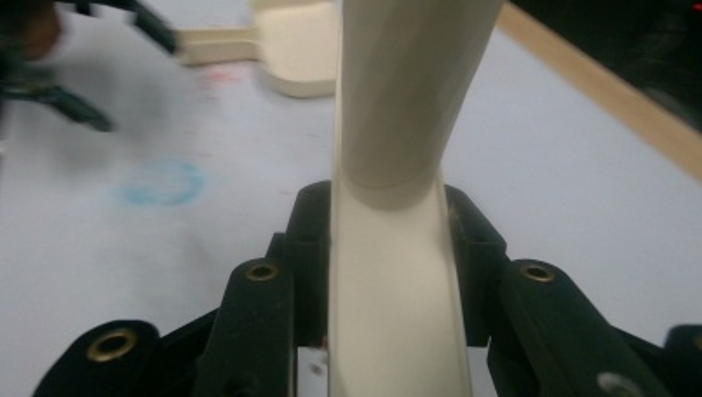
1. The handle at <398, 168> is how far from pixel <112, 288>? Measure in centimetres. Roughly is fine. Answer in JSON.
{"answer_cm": 20}
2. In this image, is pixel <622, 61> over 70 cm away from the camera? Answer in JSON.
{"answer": true}
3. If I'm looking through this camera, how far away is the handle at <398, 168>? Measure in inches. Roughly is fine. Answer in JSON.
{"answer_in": 3}
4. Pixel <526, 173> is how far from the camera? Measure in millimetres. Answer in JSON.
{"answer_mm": 301}
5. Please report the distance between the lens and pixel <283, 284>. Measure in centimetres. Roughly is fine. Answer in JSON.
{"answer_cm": 7}
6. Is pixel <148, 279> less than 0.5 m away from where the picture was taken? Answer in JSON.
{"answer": true}
